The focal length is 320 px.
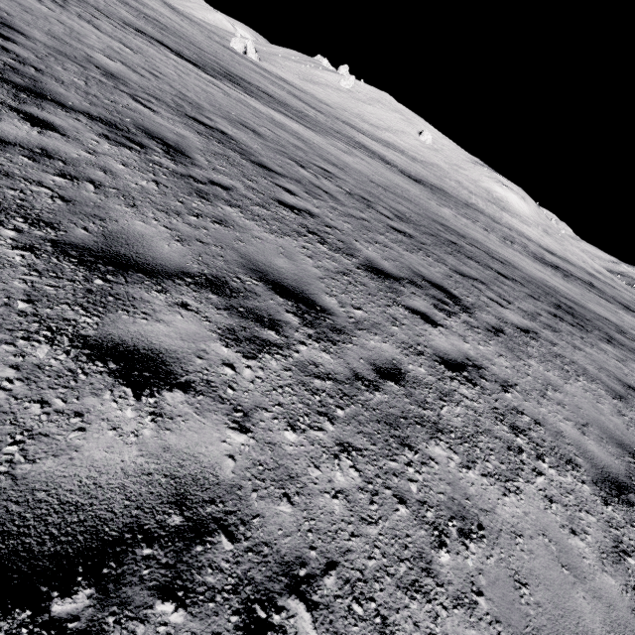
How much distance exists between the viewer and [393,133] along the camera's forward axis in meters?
69.6

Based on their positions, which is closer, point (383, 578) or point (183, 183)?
point (383, 578)

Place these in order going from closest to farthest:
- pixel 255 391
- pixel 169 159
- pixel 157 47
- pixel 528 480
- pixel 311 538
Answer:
pixel 311 538
pixel 255 391
pixel 528 480
pixel 169 159
pixel 157 47

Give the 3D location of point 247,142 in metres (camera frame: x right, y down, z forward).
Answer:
(-1.94, -4.86, 8.80)

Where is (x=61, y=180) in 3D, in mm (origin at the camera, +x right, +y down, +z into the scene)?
(-2600, -1393, 3219)

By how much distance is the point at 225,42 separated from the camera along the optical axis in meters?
62.0

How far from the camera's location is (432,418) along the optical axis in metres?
3.08

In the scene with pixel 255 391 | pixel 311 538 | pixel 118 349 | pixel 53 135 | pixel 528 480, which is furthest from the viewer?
pixel 53 135

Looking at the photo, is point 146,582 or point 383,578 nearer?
point 146,582

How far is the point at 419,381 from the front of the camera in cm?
348

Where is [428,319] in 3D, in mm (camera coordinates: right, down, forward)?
(1735, 39, 4980)

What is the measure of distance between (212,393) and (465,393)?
297 cm

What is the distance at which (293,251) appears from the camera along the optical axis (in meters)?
4.59

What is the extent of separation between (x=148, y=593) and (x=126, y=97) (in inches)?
336

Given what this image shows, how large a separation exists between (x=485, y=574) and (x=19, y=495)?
2614mm

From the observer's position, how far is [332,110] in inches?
2269

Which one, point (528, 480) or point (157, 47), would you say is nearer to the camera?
point (528, 480)

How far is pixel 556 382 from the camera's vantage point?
551cm

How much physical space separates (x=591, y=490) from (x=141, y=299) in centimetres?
485

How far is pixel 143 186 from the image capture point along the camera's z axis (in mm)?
3986

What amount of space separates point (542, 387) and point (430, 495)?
3.84 metres

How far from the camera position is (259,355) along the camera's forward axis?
263 cm

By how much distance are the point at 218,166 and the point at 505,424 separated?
621 cm
